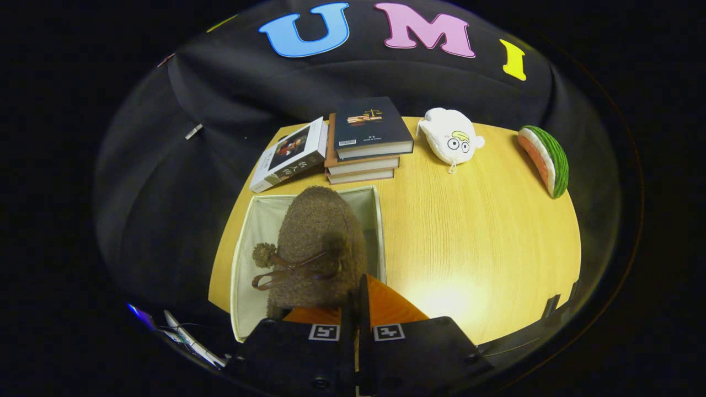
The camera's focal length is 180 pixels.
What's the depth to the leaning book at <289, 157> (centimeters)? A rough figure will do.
Depth: 41 centimeters.
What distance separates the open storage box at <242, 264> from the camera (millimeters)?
I'd say 207 millimeters.
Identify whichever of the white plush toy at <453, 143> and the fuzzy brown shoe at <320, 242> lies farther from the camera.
The white plush toy lies farther out.
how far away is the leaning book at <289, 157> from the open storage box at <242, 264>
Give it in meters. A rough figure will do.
Estimated: 0.31 meters.
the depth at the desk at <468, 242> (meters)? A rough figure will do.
About 0.32 meters from the camera.
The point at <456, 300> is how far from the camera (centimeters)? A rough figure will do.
Close to 26 centimeters.
